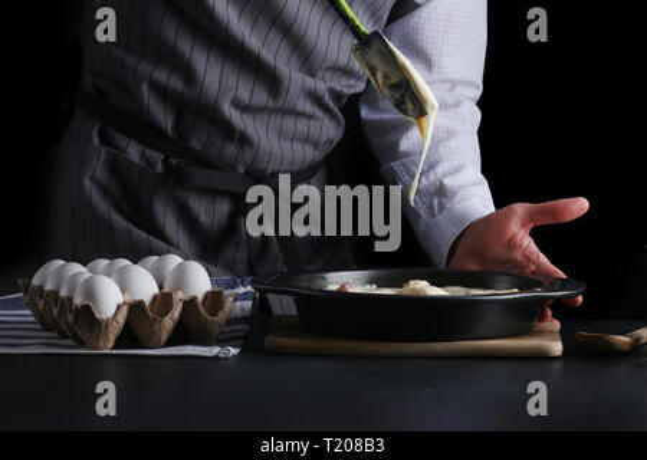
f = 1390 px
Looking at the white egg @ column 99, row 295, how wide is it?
about 0.04 metres

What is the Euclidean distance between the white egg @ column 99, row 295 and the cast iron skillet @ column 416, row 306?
about 0.31 metres

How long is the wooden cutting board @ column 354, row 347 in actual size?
about 0.29 metres

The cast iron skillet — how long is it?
about 0.32 metres

